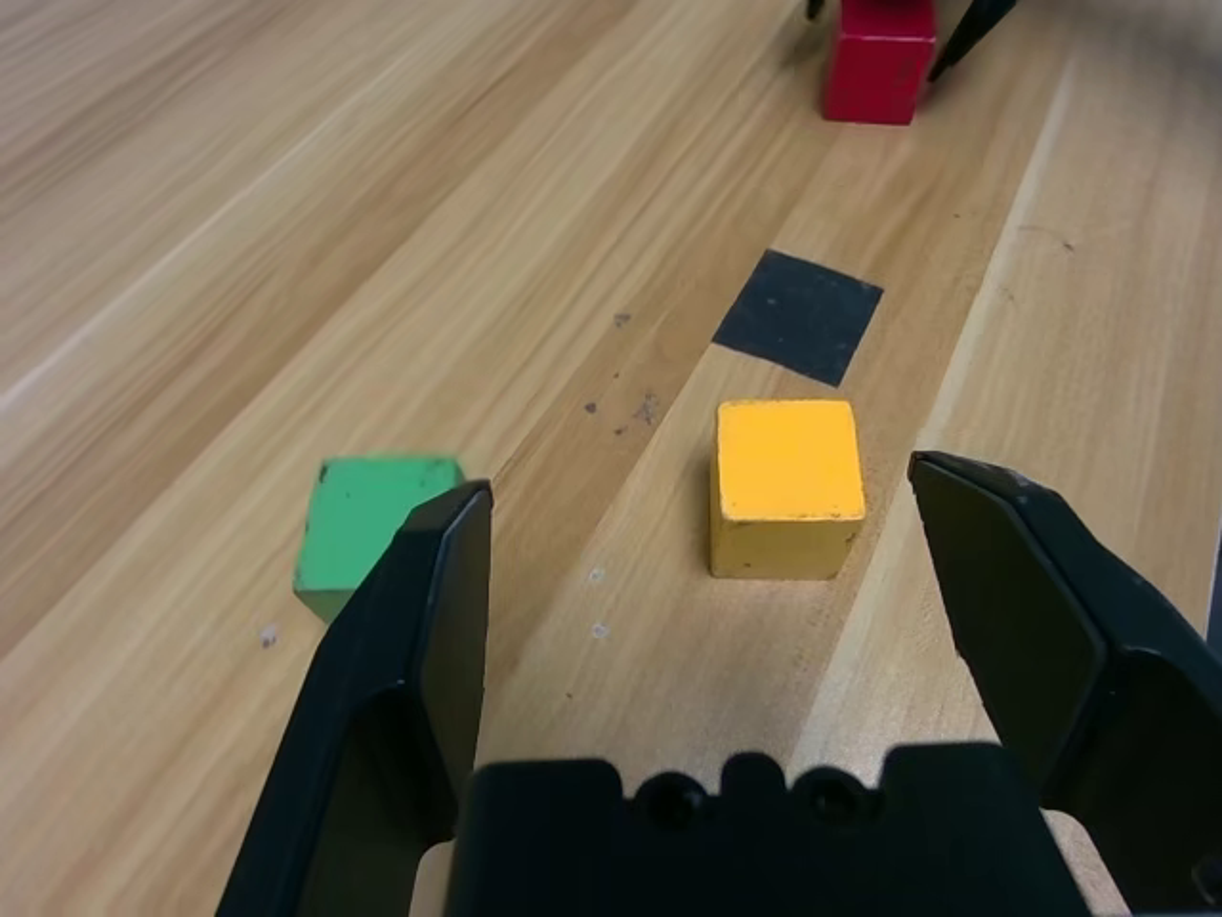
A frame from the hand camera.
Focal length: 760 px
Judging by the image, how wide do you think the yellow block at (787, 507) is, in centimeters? 4.1 cm
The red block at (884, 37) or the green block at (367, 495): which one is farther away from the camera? The red block
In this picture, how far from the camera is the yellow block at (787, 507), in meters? 0.205 m
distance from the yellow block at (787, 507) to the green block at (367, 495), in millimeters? 116 mm
